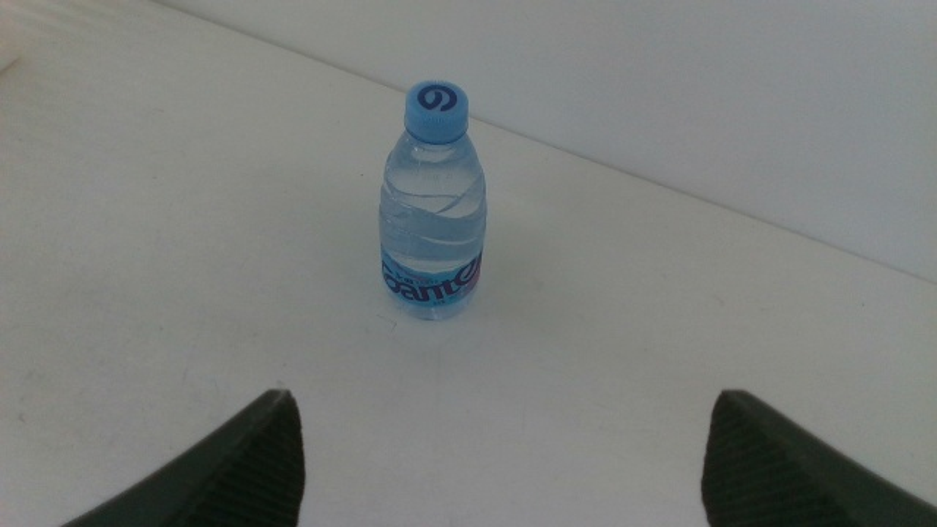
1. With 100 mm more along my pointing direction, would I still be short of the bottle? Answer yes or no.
Yes
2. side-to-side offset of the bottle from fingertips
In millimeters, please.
24 to the left
